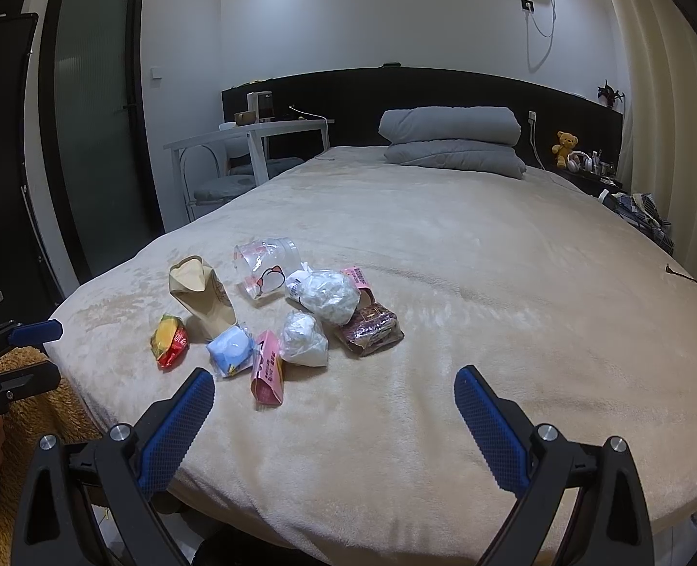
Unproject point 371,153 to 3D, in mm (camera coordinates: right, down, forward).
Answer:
(139, -747, 1603)

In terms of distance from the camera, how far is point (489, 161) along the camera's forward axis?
1.143 meters

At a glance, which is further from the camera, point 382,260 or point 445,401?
point 382,260

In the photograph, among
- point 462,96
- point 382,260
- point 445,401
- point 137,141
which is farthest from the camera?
point 462,96

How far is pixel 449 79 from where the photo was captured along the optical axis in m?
1.495

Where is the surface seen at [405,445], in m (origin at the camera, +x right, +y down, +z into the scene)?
(0.047, 0.129, 0.209)

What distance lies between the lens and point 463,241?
0.497 meters

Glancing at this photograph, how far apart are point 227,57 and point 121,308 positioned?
2.401 m

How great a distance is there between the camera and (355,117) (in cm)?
178.6

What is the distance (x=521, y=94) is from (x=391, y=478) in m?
2.131

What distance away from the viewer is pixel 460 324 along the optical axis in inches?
12.40

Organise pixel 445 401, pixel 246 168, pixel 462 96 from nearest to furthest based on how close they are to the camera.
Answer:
pixel 445 401 → pixel 462 96 → pixel 246 168

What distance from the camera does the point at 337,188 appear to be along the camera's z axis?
0.864 meters

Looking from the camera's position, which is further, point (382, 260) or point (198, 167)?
point (198, 167)

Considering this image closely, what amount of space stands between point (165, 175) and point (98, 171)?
0.518 m

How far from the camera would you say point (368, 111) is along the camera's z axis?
68.76 inches

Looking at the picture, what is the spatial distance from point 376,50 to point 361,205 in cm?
163.3

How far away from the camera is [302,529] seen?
0.551 feet

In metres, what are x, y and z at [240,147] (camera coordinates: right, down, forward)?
(-0.745, -0.959, 1.844)

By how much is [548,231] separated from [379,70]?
166.4cm

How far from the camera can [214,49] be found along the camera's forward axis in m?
1.610

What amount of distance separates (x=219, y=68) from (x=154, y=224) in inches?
54.26
